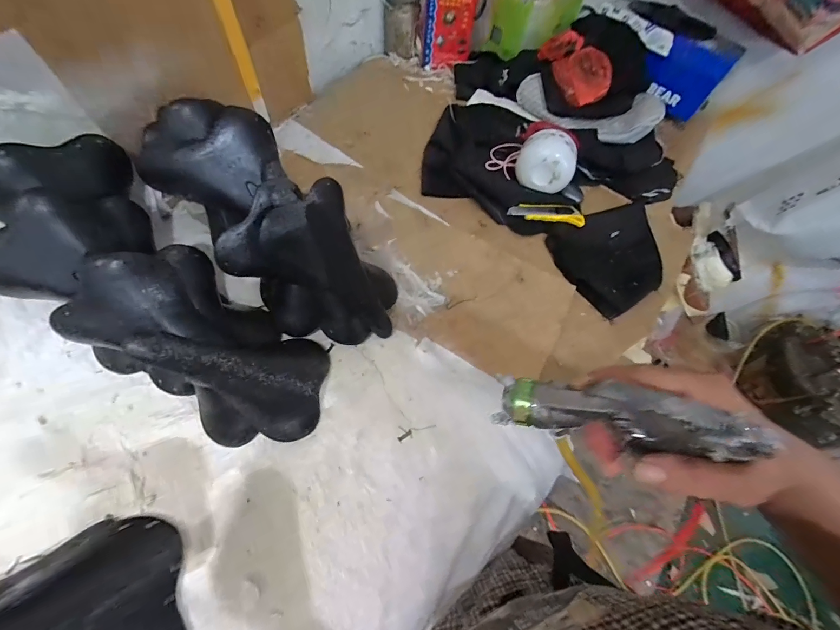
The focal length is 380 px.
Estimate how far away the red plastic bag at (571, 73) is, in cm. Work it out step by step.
Endpoints: (558, 34), (600, 100)
Real span ≈ 17.3 cm
Span in the image = √((600 - 558)² + (100 - 34)²) = 78 px
Distance = focal length × real span / span in the image = 380 × 17.3 / 78 = 84.3 cm
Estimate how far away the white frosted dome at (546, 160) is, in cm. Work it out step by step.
Endpoints: (546, 127), (546, 193)
Real span ≈ 12.7 cm
Span in the image = 193 - 127 = 66 px
Distance = focal length × real span / span in the image = 380 × 12.7 / 66 = 73.1 cm
